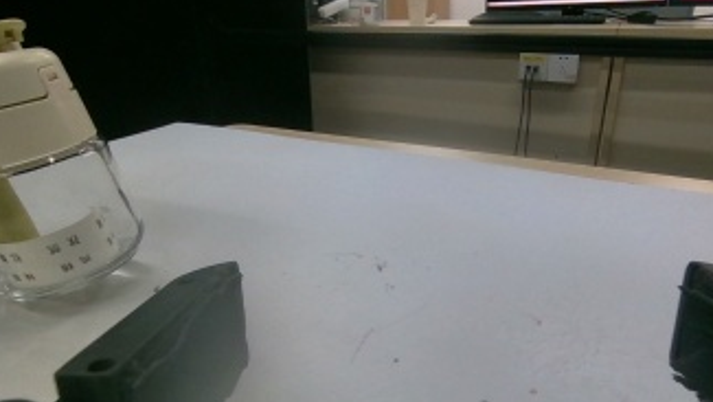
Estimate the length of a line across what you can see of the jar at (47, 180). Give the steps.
Real size ~ 12.5 cm
Edges: (47, 51), (47, 295)
Size in pixels = 295 - 51 = 244 px
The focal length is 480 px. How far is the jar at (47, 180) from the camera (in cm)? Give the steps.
Distance = focal length * real size / size in pixels = 480 * 12.5 / 244 = 24.6 cm
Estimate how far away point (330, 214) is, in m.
0.375
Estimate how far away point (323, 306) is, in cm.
26.3
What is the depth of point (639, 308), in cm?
25.3
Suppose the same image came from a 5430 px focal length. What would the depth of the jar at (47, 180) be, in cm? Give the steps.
Distance = focal length * real size / size in pixels = 5430 * 12.5 / 244 = 278.2 cm
